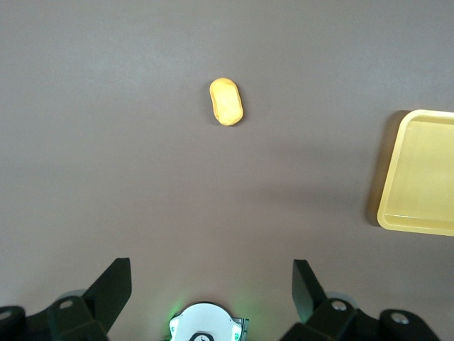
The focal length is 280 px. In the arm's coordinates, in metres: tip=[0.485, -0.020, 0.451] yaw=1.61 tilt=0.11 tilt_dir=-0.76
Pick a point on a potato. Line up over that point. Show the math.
Potato: pixel (227, 101)
Going straight down, the gripper lands at: (240, 167)
Gap right in the picture ≈ -0.022 m
Gap up in the picture ≈ 0.137 m
Picture right, in the arm's axes = (cos(yaw), sin(yaw)) = (cos(1.61), sin(1.61)) = (-0.039, 0.999)
Picture up, in the arm's axes = (-sin(yaw), cos(yaw)) = (-0.999, -0.039)
Move = gap right * picture right + gap up * picture up = -0.022 * (-0.039, 0.999) + 0.137 * (-0.999, -0.039) = (-0.136, -0.027) m
Target = tip + move = (0.485, -0.020) + (-0.136, -0.027) = (0.349, -0.047) m
Distance to move = sqrt((-0.136)^2 + (-0.027)^2) = 0.139 m
Lined up already (within 0.02 m)? 0.139 >= 0.02, so no
